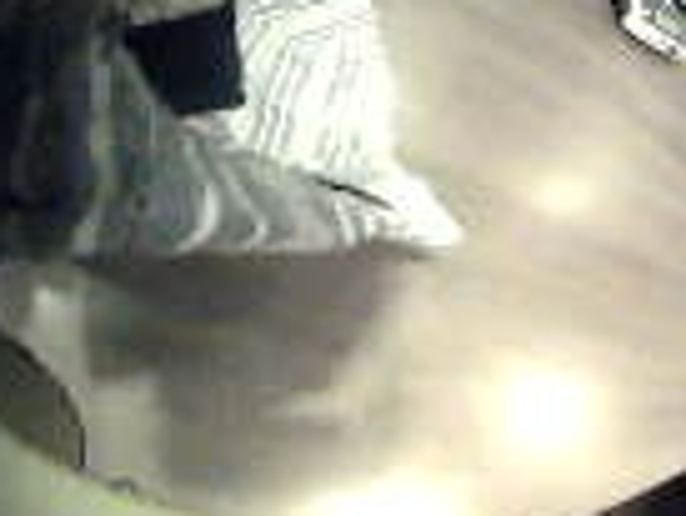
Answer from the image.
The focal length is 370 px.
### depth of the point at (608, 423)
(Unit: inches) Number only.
12.5

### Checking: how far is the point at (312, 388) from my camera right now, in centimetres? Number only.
31.6

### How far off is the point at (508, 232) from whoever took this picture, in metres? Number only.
0.350

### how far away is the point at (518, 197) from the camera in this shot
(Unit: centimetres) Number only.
35.9

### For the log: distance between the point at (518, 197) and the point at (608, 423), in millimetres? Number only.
272

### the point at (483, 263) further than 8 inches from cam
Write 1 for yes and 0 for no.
1

